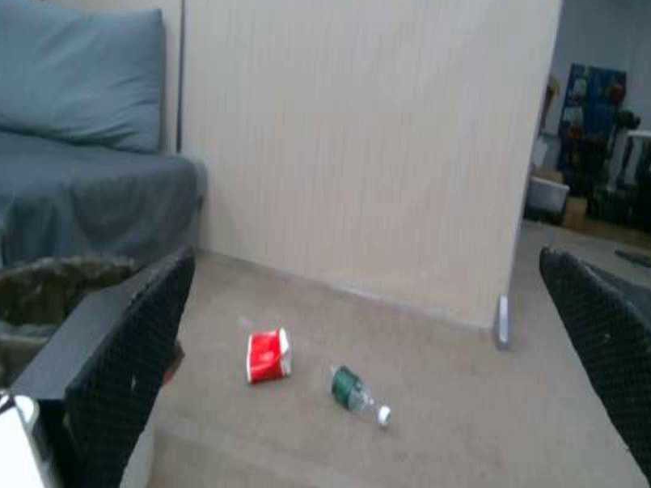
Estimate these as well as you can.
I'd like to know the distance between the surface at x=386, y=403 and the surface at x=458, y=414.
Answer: 18.0 cm
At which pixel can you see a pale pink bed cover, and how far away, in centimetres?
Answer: no pale pink bed cover in view
